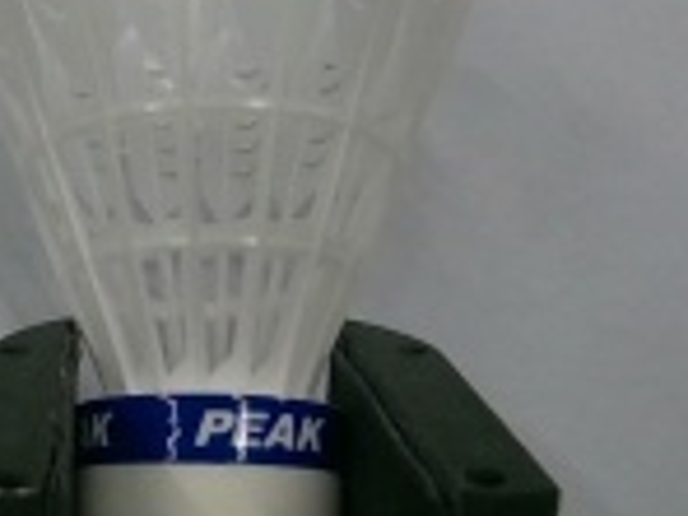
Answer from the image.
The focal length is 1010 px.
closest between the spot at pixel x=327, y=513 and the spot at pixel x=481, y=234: the spot at pixel x=327, y=513
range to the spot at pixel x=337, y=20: 8.2 cm
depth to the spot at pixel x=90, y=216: 8.0 cm
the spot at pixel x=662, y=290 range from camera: 13.4 cm
